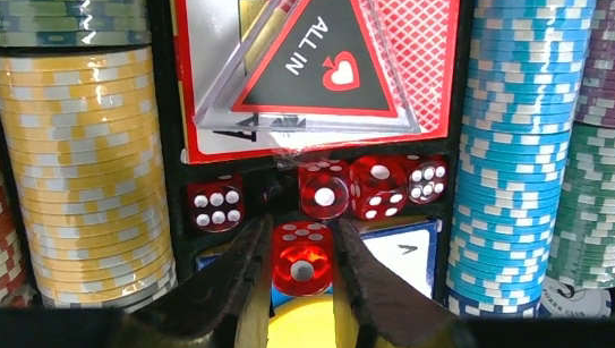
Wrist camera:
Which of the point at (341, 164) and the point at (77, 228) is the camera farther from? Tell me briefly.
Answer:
The point at (341, 164) is farther.
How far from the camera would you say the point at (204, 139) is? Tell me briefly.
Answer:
Its depth is about 14.8 centimetres.
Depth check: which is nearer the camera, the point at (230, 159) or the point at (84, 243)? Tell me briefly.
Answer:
Closer: the point at (84, 243)
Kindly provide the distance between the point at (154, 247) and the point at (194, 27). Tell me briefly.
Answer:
Approximately 6.4 centimetres.
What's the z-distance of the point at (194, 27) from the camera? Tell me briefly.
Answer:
Close to 13.6 centimetres.
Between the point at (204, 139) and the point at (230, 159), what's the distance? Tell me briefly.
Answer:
1.1 centimetres
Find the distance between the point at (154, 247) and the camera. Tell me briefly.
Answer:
About 14.1 centimetres.
